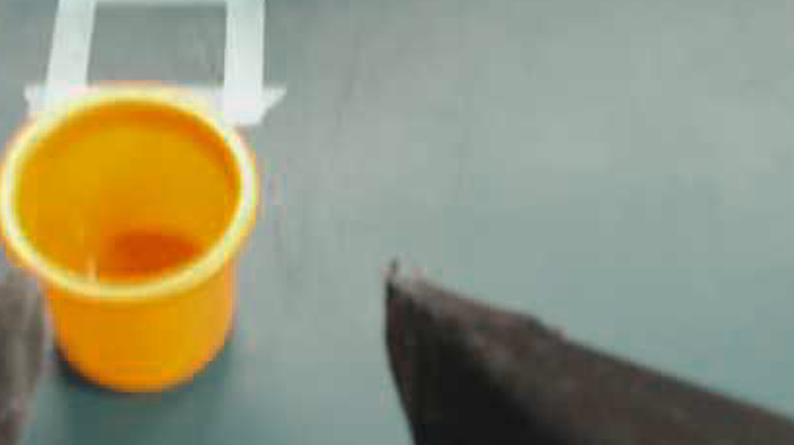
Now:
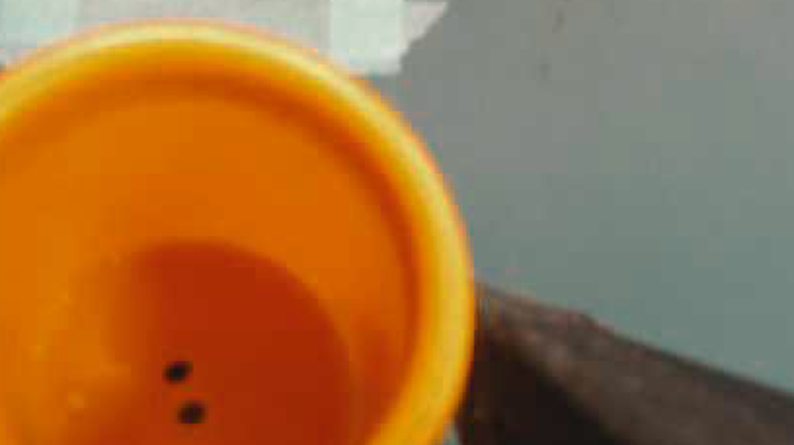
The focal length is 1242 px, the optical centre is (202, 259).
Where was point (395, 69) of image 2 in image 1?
[258, 124]
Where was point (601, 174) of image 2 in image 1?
[366, 166]
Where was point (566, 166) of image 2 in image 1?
[347, 163]
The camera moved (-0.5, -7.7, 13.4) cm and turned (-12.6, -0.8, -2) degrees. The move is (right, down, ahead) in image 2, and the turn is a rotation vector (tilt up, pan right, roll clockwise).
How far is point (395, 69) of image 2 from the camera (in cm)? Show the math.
In image 1: (258, 124)
Lens distortion: small
Without the rotation = (258, 124) rotated by (12.6, 0.8, 2) degrees = (289, -162)
Disparity in y = -162 - 69 = -231 px
Pixels from centre = -162 - 259 = -421 px
Depth = (focal length * move down - pixels from centre * move ahead) / disparity = (1242 * (-7.7) - (-421) * 13.4) / (-231) = (-9563.4 - (-5641.4)) / (-231) = -3922 / (-231) = 17.0 cm
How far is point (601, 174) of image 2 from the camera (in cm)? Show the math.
In image 1: (366, 166)
Lens distortion: small
Without the rotation = (366, 166) rotated by (12.6, 0.8, 2) degrees = (399, -112)
Disparity in y = -112 - 174 = -286 px
Pixels from centre = -112 - 259 = -371 px
Depth = (focal length * move down - pixels from centre * move ahead) / disparity = (1242 * (-7.7) - (-371) * 13.4) / (-286) = (-9563.4 - (-4971.4)) / (-286) = -4592 / (-286) = 16.1 cm
